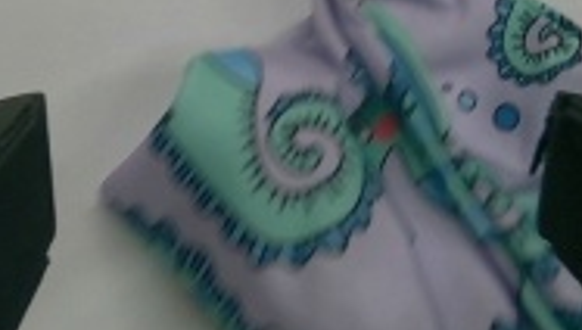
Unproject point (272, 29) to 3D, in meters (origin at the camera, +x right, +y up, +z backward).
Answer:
(-0.006, 0.044, -0.217)

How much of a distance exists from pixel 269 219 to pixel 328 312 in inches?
0.90

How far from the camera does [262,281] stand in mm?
148

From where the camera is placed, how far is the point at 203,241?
0.155 meters

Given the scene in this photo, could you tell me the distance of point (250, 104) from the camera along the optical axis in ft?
0.508

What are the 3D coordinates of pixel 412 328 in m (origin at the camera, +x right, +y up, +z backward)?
(0.025, -0.033, -0.148)

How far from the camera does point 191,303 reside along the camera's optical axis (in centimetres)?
16.9

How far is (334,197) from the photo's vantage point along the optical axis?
6.03 inches

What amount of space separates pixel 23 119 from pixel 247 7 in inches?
5.54

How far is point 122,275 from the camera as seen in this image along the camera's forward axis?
16.7 centimetres

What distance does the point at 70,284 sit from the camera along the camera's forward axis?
0.162m

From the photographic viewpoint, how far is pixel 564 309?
0.157 m

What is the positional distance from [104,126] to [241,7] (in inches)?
2.52

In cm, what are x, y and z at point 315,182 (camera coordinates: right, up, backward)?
(0.5, -0.3, -15.3)

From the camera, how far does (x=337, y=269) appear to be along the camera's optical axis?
0.148 metres
